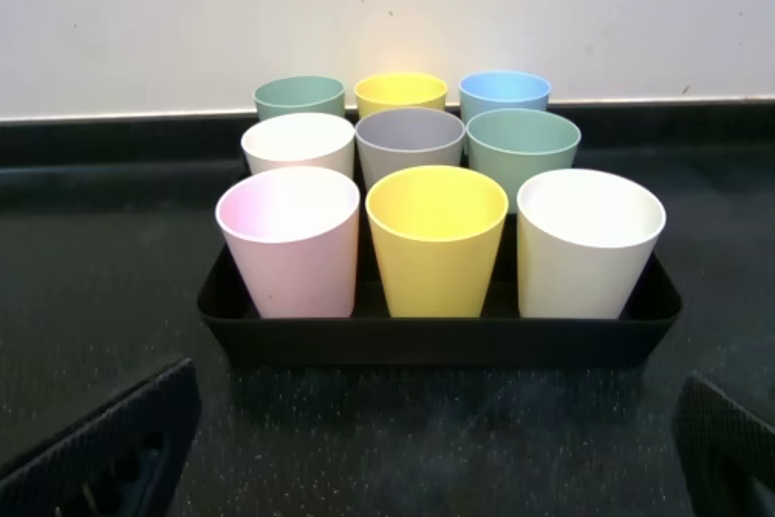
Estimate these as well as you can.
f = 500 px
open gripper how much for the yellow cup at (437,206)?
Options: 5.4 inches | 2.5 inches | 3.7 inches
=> 2.5 inches
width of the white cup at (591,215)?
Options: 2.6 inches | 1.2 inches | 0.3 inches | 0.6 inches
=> 2.6 inches
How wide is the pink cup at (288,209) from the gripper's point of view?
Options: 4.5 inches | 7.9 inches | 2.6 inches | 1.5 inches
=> 2.6 inches
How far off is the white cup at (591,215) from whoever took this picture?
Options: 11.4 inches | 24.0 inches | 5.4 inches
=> 11.4 inches
